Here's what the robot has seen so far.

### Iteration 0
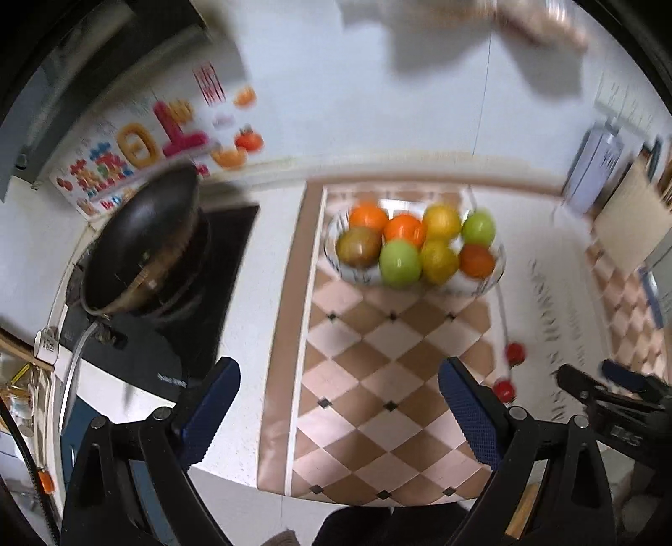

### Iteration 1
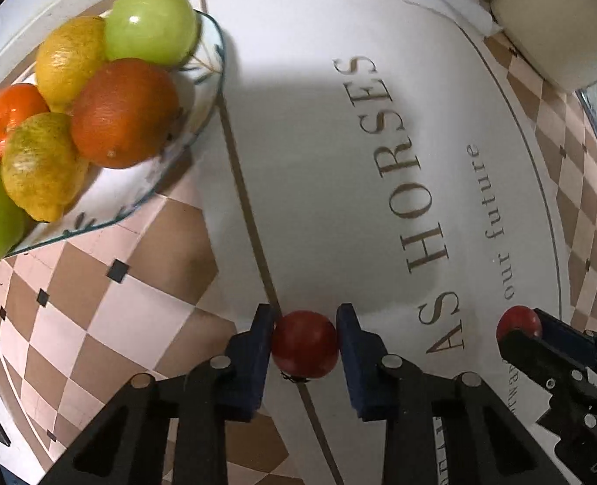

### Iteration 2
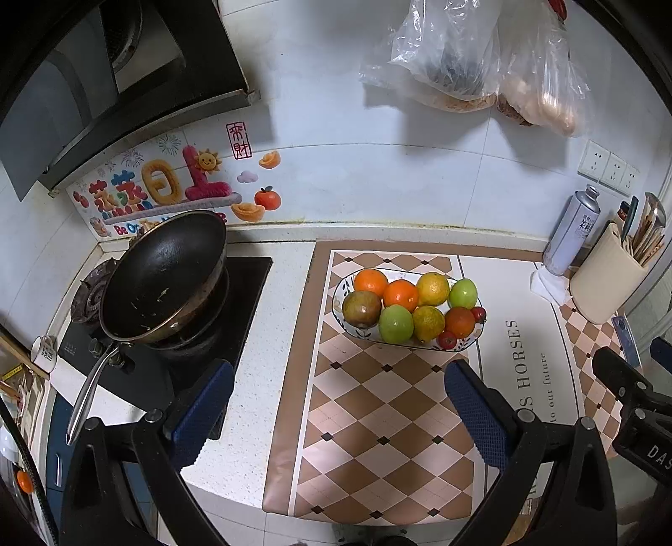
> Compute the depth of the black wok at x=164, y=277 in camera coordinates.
The camera's distance to the black wok at x=164, y=277 comes out to 48.0cm.
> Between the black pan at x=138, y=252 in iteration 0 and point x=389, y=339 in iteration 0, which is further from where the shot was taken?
Of point x=389, y=339 in iteration 0 and the black pan at x=138, y=252 in iteration 0, the more distant from the viewpoint is the black pan at x=138, y=252 in iteration 0.
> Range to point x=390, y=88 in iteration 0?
The camera's distance to point x=390, y=88 in iteration 0 comes out to 32.7cm.
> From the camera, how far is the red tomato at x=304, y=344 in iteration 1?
The camera's distance to the red tomato at x=304, y=344 in iteration 1 comes out to 10.4cm.
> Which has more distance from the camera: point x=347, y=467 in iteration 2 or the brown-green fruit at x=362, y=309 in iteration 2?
Looking at the brown-green fruit at x=362, y=309 in iteration 2 and point x=347, y=467 in iteration 2, the one further back is the brown-green fruit at x=362, y=309 in iteration 2.
